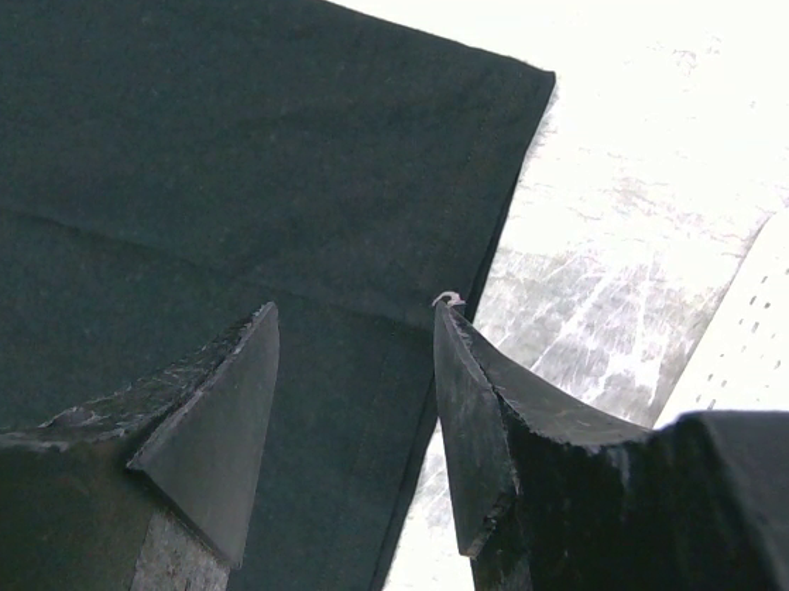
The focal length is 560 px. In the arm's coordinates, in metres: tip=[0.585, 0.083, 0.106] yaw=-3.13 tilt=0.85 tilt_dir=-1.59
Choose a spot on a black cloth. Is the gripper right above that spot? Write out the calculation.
Black cloth: at (167, 143)
Going straight down, the gripper lands at: (356, 289)
Offset right in the image ≈ -0.077 m
Offset up in the image ≈ 0.060 m
Image right, in the arm's axes = (cos(yaw), sin(yaw)) = (cos(-3.13), sin(-3.13)) = (-1.000, -0.012)
Image up, in the arm's axes = (-sin(yaw), cos(yaw)) = (0.012, -1.000)
Move = offset right * image right + offset up * image up = -0.077 * (-1.000, -0.012) + 0.060 * (0.012, -1.000) = (0.078, -0.059) m
Target = tip + move = (0.585, 0.083) + (0.078, -0.059) = (0.663, 0.024) m
Length of the move = sqrt(0.078^2 + (-0.059)^2) = 0.098 m
Lined up (within 0.02 m)? 0.098 >= 0.02, so no
